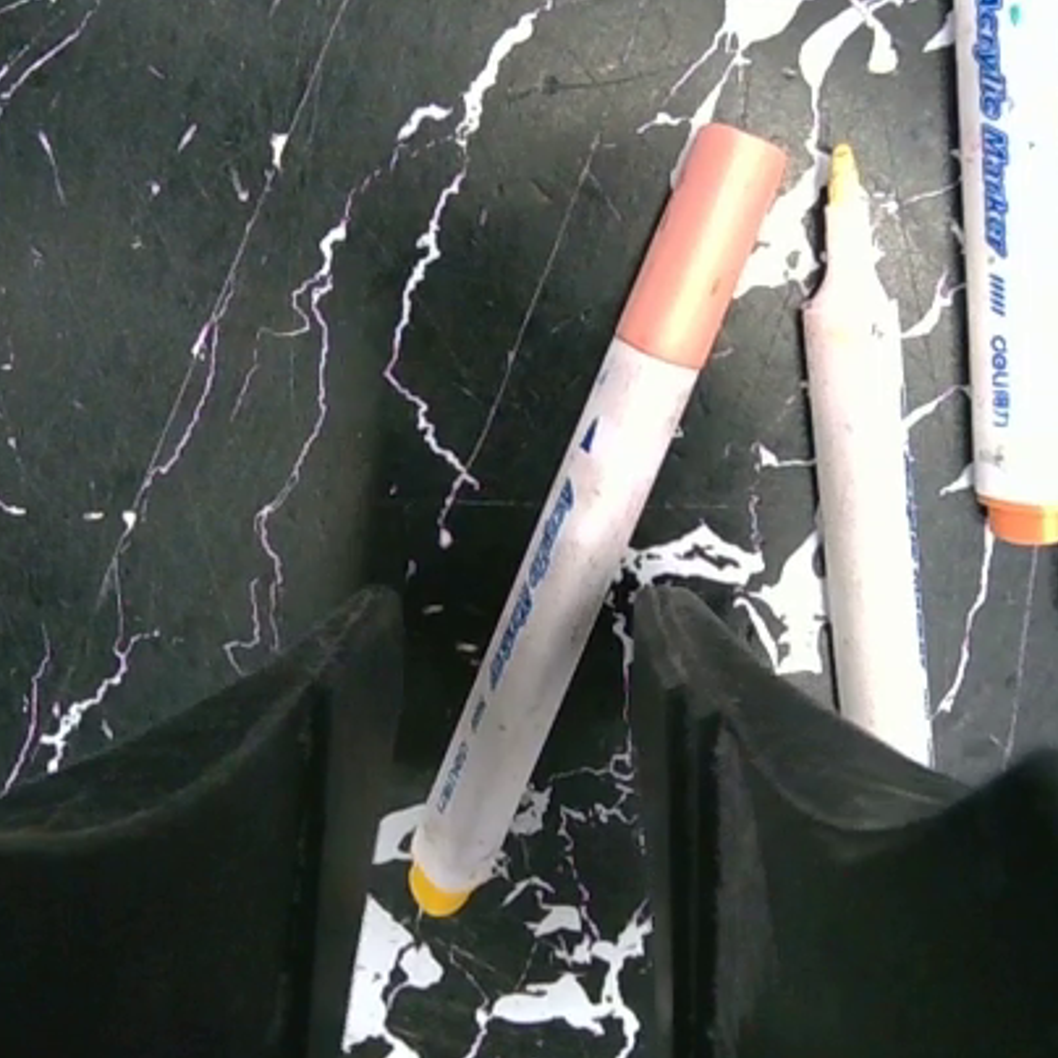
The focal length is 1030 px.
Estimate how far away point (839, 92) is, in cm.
13.5
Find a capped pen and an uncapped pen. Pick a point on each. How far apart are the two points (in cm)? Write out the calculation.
Capped pen: at (577, 546), depth ≈ 14.2 cm
Uncapped pen: at (865, 506), depth ≈ 13.9 cm
Gap in the image plane ≈ 3.9 cm
Depth gap = 14.2 - 13.9 = 0.3 cm
Straight-line distance = √(gap in the image plane² + depth gap²) = √(3.9² + 0.3²) = 3.9 cm
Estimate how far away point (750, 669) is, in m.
0.107
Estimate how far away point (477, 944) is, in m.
0.171
